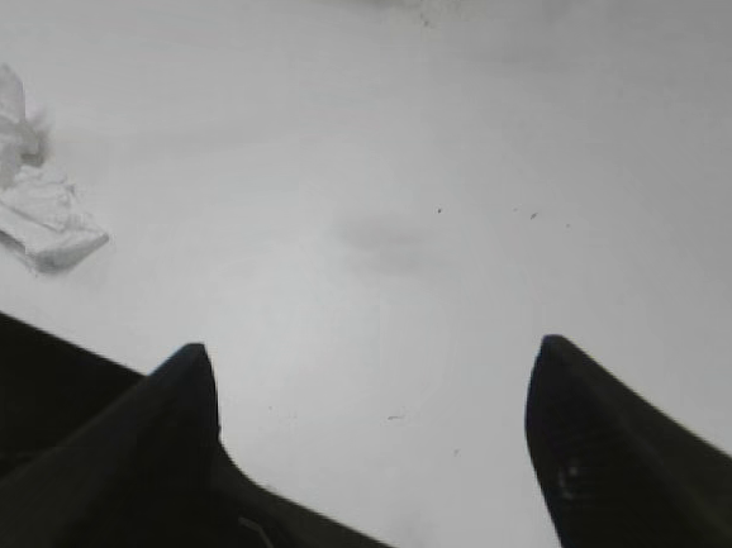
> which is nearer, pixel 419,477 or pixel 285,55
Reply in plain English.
It looks like pixel 419,477 is nearer.
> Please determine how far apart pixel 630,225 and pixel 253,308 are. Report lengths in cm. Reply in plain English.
roughly 20.1 cm
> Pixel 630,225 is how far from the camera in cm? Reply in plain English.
Its depth is about 32.4 cm.
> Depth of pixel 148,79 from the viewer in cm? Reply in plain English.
Approximately 37.6 cm.
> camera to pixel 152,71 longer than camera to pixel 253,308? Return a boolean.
True
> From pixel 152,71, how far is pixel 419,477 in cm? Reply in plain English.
Roughly 28.0 cm in a straight line.
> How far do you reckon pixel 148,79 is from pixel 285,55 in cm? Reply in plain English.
About 8.3 cm.
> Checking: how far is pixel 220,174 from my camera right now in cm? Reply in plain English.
I'd say 35.0 cm.
